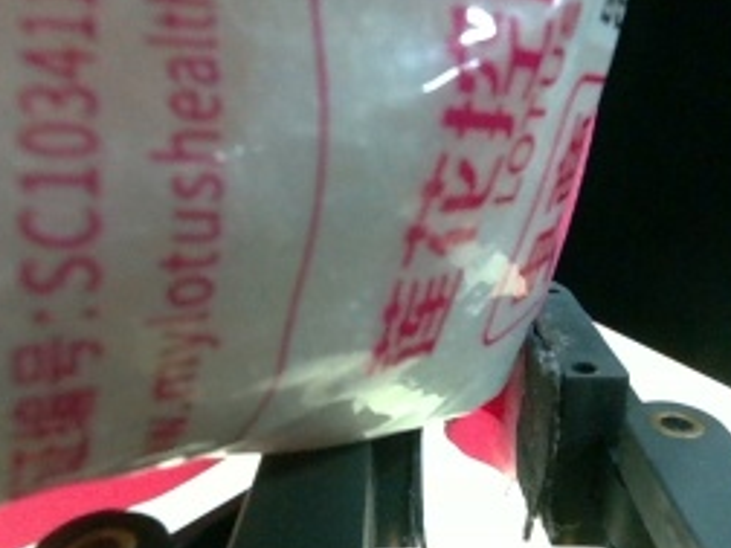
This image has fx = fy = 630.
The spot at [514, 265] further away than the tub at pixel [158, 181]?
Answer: Yes.
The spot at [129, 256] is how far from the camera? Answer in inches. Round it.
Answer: Roughly 2 inches.
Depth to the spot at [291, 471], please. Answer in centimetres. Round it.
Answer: Looks like 6 centimetres.
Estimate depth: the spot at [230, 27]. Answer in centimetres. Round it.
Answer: Roughly 4 centimetres from the viewpoint.
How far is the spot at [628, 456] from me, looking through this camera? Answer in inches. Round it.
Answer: It's roughly 3 inches from the lens.
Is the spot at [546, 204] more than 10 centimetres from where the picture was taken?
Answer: No.
